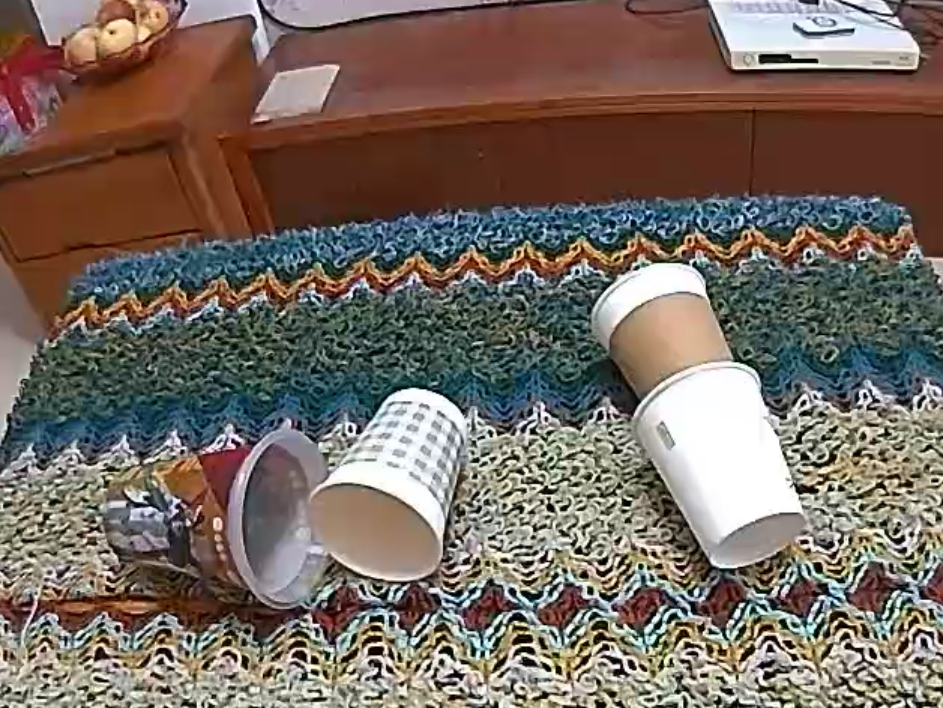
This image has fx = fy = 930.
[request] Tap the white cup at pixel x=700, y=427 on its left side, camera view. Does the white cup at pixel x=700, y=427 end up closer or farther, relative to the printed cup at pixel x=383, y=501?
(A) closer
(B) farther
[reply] (B) farther
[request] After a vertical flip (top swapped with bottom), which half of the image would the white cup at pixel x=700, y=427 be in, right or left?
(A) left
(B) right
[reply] (B) right
